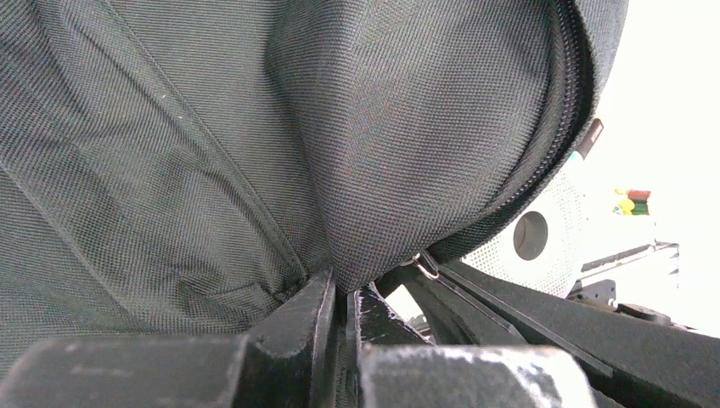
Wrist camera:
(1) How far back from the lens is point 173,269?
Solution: About 17.6cm.
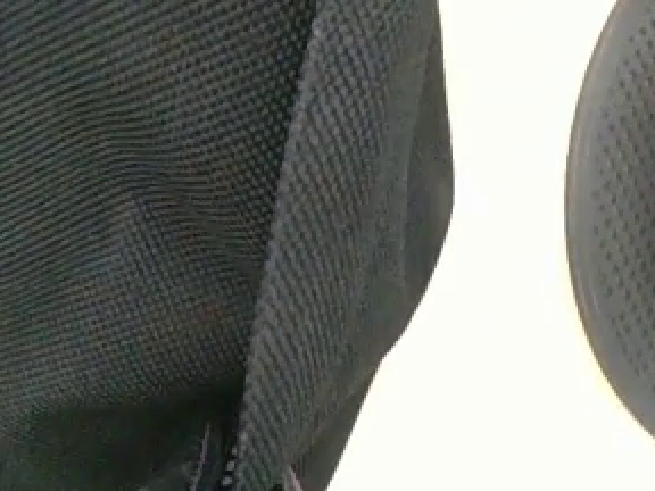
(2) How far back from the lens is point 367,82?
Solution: About 14.1cm.
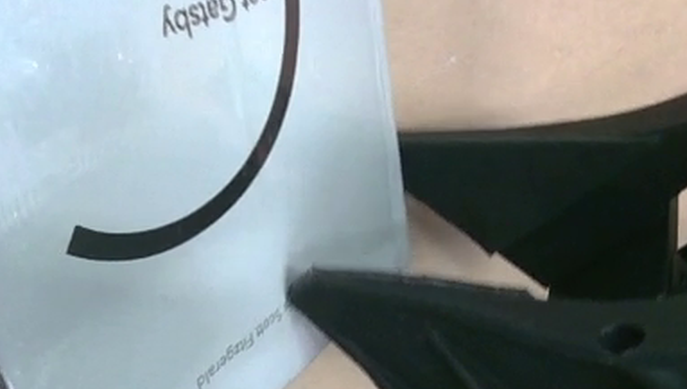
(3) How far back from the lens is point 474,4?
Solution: About 27.5cm.
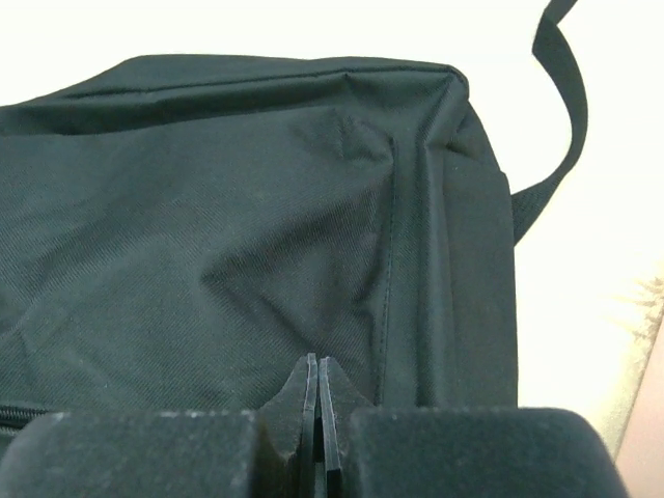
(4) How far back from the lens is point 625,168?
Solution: About 30.9cm.
